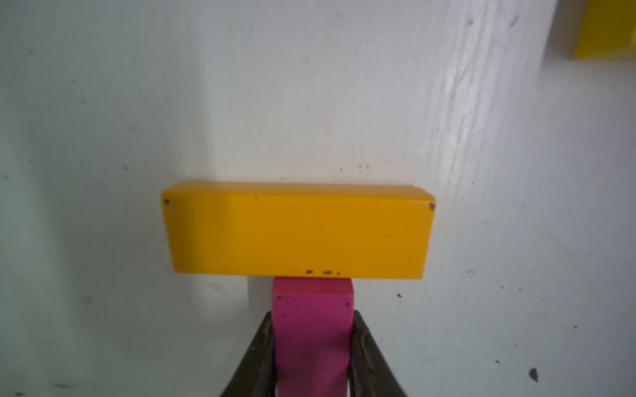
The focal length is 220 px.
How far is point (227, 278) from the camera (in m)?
0.100
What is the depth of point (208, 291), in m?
0.102
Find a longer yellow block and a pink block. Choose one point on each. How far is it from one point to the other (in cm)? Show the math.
Longer yellow block: at (252, 229), depth ≈ 7.6 cm
Pink block: at (312, 303), depth ≈ 7.5 cm
Gap in the image plane ≈ 3.1 cm
Depth gap = 7.6 − 7.5 = 0.1 cm
Straight-line distance = √(gap in the image plane² + depth gap²) = √(3.1² + 0.1²) = 3.1 cm
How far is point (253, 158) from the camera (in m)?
0.083
